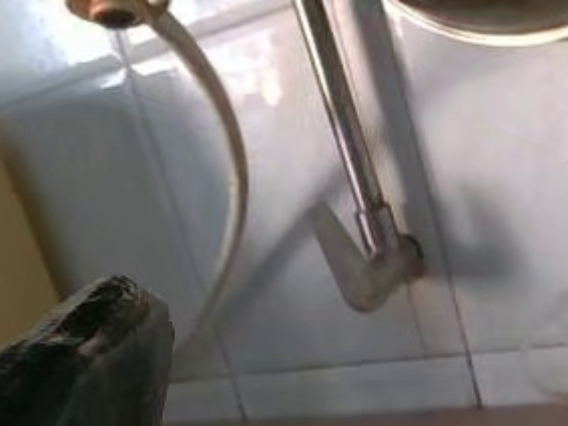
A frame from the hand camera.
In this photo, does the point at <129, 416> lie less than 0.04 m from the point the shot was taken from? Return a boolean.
False
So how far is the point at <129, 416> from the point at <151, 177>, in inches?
Approx. 20.3 in
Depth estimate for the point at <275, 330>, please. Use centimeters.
Approx. 57.5 cm
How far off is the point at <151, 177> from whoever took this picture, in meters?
Approx. 0.595 m
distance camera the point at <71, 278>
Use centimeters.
Approx. 65.8 cm
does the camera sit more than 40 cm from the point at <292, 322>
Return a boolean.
True
